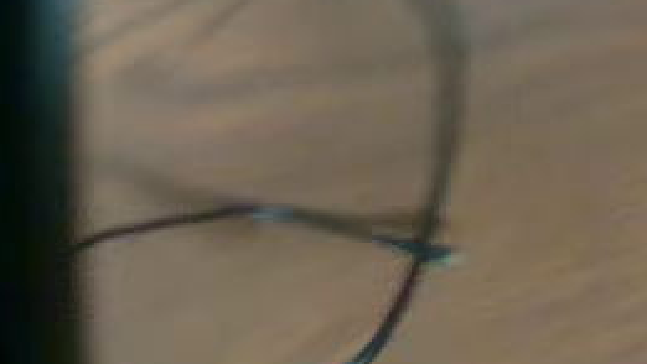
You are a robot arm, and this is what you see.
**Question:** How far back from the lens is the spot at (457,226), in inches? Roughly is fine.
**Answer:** Its depth is about 16 inches.

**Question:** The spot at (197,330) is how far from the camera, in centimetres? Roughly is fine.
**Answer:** Around 37 centimetres.

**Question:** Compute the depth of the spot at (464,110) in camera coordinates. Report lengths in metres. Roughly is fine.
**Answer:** 0.41 metres.

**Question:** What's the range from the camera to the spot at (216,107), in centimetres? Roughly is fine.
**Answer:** The depth is 41 centimetres.

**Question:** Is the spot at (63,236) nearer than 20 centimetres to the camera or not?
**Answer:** No

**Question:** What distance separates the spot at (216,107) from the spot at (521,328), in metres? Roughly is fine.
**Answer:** 0.18 metres or so.

